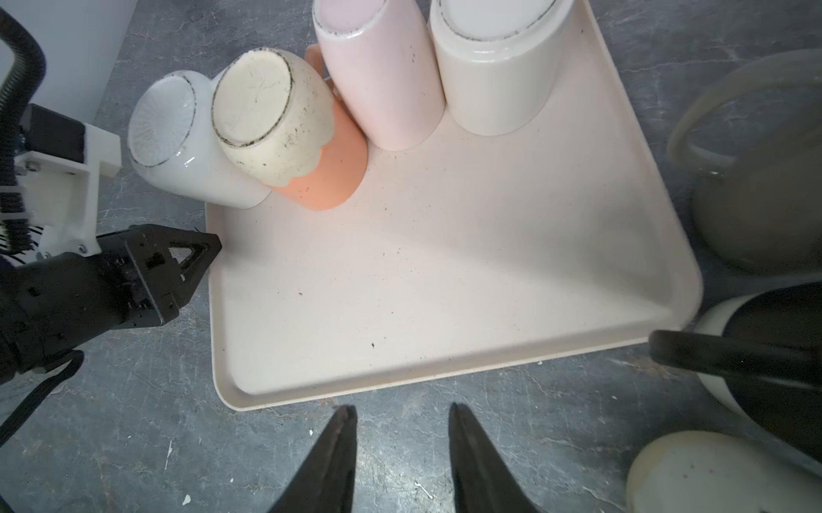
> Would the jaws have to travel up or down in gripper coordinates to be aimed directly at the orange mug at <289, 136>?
up
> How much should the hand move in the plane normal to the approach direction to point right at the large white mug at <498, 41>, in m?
right: 0.056 and up: 0.115
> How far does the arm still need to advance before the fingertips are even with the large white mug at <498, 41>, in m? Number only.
0.131
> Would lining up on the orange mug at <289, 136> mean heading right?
No.
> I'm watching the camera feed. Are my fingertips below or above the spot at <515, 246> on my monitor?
Below.
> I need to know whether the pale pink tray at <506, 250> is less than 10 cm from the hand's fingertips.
No.
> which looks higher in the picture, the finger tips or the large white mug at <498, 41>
The large white mug at <498, 41>.
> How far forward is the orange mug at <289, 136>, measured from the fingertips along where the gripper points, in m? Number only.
0.137
